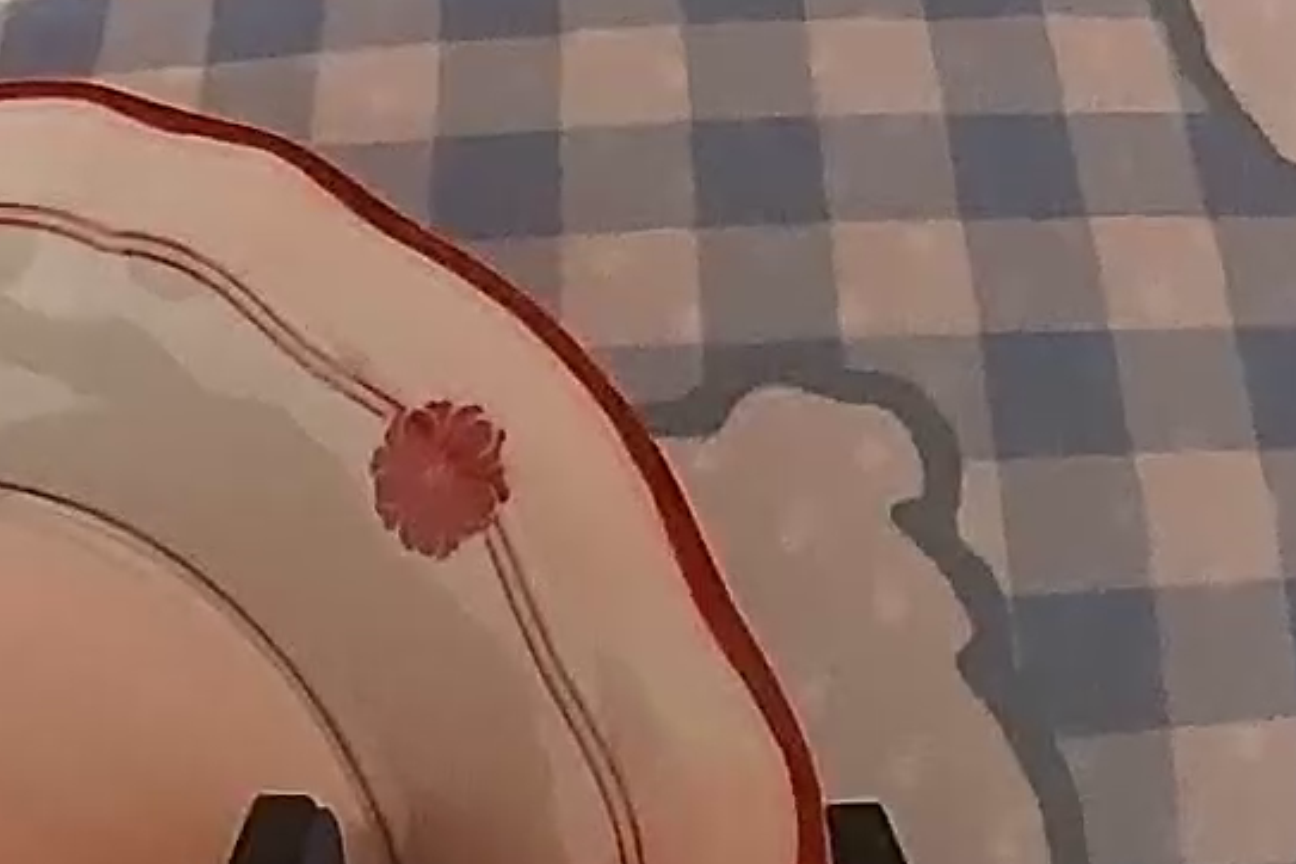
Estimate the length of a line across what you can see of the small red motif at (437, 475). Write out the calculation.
Physical size ≈ 1.2 cm
Edge pixels: (387, 526), (492, 421)
Size in pixels = √((492 - 387)² + (526 - 421)²) = 148 px
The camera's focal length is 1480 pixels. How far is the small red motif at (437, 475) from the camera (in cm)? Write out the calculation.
Depth = focal length · physical size / size in pixels = 1480 · 1.2 / 148 = 12.0 cm
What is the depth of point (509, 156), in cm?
16.4
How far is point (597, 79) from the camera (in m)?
0.167
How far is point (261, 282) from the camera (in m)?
0.125
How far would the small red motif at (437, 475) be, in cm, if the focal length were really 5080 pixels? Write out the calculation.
Depth = focal length · physical size / size in pixels = 5080 · 1.2 / 148 = 41.2 cm
